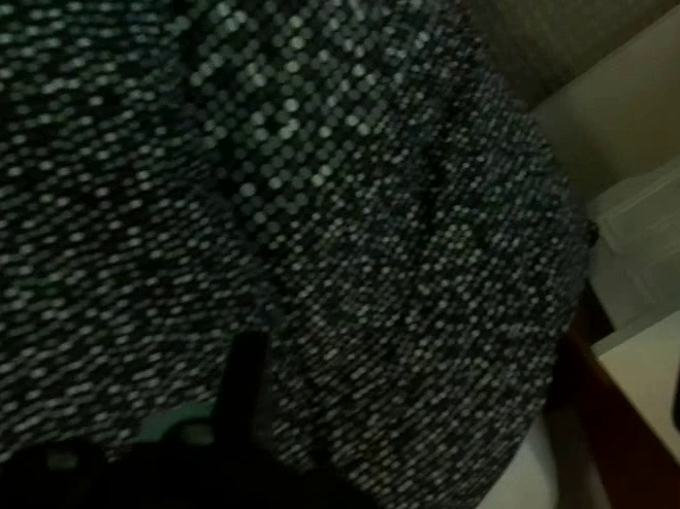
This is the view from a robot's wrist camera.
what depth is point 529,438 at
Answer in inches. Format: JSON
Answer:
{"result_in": 24.6}
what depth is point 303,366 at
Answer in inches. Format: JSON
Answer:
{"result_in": 20.2}
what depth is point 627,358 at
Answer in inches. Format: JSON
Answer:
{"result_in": 23.0}
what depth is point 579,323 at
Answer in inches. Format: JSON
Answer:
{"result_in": 26.9}
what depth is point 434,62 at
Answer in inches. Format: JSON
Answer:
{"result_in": 22.6}
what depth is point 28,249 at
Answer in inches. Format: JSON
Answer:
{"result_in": 14.0}
